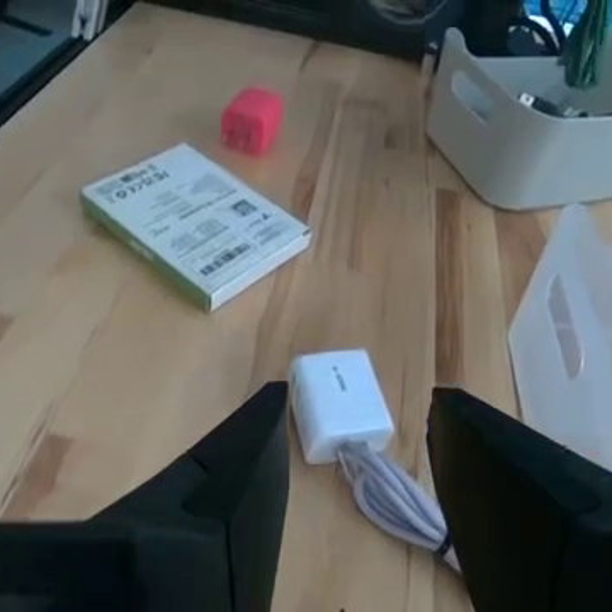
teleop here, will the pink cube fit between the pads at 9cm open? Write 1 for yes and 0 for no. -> 1
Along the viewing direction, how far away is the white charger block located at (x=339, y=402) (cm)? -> Around 24.8cm
